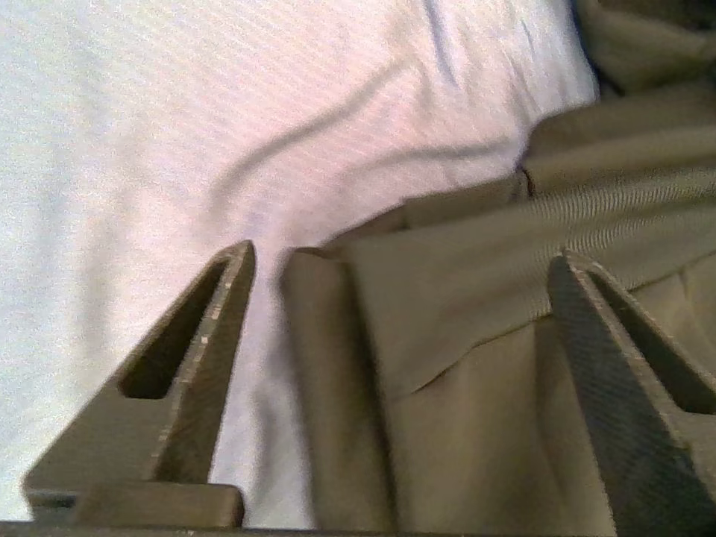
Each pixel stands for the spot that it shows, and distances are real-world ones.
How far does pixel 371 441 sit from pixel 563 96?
0.257 meters

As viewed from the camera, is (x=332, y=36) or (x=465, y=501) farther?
(x=332, y=36)

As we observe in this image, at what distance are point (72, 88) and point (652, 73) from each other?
1.123 ft

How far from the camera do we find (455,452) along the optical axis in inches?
8.52

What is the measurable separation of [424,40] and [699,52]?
0.171 meters

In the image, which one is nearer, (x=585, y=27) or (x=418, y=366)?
(x=418, y=366)

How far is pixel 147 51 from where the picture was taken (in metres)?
0.245

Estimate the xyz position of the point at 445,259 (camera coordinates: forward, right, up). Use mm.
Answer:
(229, 41, 4)

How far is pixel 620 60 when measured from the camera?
1.050 feet

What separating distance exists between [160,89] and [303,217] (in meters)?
0.096

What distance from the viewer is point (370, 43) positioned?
0.944ft

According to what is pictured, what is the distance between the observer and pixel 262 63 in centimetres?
26.3

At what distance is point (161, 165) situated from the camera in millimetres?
236

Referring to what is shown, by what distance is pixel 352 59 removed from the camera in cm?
28.2

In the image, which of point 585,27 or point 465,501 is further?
point 585,27

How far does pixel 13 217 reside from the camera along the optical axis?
210 mm

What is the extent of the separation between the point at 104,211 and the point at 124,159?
27 millimetres

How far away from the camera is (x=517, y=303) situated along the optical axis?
237 mm

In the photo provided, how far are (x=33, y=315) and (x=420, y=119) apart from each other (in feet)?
0.726

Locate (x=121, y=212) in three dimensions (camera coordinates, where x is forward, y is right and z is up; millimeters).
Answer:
(226, -110, 26)

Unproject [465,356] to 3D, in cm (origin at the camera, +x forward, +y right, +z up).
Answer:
(23.1, 5.2, -4.2)
